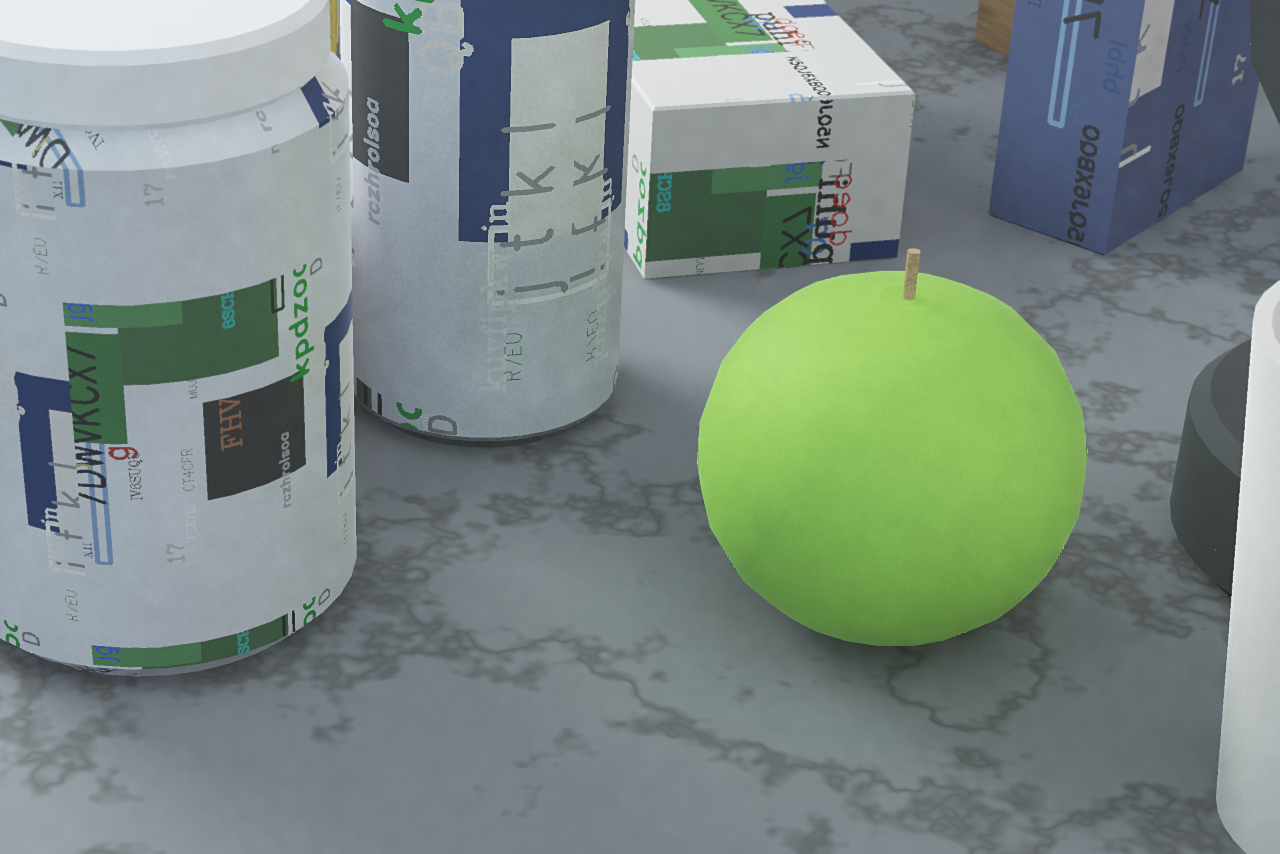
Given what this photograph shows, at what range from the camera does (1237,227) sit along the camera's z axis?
684 millimetres

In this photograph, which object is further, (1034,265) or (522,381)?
(1034,265)

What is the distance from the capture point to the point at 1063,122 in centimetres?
65.5

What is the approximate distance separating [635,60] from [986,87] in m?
0.174

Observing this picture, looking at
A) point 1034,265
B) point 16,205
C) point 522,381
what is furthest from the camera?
point 1034,265

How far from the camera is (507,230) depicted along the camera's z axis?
1.720ft

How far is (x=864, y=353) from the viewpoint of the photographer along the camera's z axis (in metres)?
0.457

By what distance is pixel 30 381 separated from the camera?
434 millimetres

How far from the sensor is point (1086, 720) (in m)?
0.473

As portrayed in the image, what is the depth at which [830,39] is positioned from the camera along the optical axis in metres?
0.661

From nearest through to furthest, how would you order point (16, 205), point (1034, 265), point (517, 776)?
point (16, 205) → point (517, 776) → point (1034, 265)

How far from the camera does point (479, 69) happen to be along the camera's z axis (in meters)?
0.505

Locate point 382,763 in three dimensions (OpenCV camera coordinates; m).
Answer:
(-0.049, 0.064, 0.451)

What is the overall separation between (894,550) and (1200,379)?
0.116 m

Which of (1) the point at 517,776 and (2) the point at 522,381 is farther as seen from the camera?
(2) the point at 522,381

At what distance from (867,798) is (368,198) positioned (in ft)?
0.591

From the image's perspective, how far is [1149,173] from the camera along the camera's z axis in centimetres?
66.6

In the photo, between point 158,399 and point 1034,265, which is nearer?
point 158,399

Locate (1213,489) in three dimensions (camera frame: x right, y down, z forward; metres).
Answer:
(0.123, 0.013, 0.508)

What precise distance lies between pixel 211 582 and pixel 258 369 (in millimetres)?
45

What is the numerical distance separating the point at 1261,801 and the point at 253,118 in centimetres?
22.0

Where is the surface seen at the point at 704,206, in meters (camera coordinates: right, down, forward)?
(0.017, -0.058, 0.630)

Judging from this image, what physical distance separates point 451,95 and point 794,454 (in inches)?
4.58
